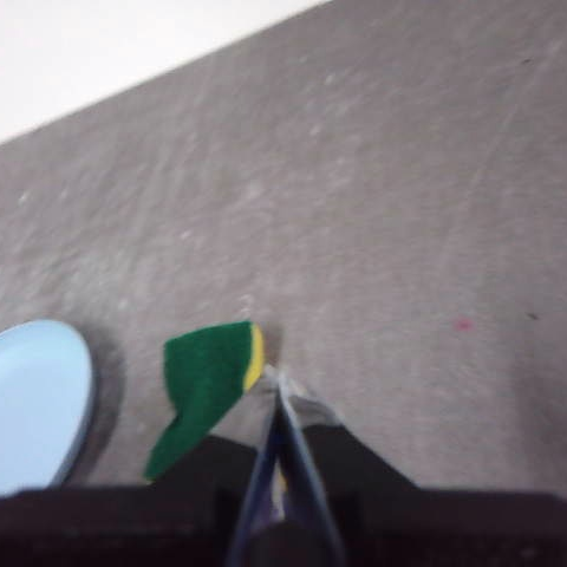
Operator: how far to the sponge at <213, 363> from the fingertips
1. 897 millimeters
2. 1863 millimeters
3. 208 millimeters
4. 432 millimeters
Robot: 3
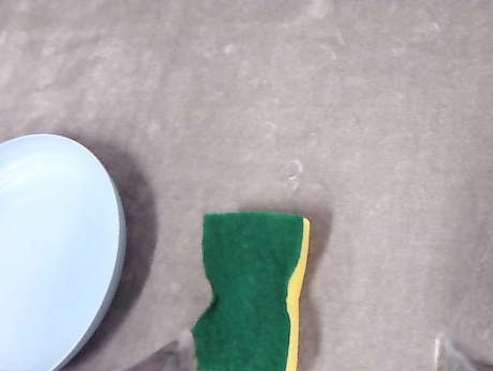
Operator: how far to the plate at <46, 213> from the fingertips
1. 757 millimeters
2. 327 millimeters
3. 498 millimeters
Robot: 2
